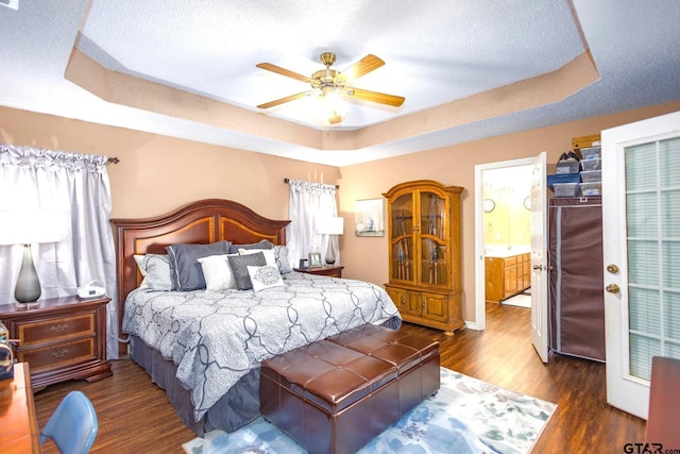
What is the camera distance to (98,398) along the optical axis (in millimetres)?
2535

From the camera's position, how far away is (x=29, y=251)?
2641 millimetres

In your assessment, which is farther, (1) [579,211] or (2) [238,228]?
(2) [238,228]

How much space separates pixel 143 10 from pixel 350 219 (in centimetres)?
400

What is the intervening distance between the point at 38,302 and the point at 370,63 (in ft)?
10.6

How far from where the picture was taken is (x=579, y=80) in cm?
263

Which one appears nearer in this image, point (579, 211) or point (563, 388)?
point (563, 388)

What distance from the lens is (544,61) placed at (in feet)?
8.72

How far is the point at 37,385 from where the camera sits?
2.50m

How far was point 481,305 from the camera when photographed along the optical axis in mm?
4129

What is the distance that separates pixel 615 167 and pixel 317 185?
371 centimetres

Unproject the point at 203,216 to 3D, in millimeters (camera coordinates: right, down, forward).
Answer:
(-1605, -125, 3879)

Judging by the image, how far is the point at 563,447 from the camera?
6.44ft

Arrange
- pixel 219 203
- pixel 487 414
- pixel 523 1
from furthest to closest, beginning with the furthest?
pixel 219 203 > pixel 487 414 > pixel 523 1

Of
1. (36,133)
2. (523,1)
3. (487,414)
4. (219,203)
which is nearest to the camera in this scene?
(523,1)

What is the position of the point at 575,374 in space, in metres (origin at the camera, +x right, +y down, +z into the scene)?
(2.05, 1.29, 2.87)

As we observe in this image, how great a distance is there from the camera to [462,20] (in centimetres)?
212

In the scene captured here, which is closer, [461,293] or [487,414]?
[487,414]

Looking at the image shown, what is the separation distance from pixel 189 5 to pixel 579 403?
3.73 m

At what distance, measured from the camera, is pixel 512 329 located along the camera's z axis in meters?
4.16

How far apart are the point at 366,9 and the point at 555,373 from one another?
3273 mm

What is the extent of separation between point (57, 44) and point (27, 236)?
1467 mm

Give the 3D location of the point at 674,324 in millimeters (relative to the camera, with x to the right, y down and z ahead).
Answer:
(2175, 636, 2148)
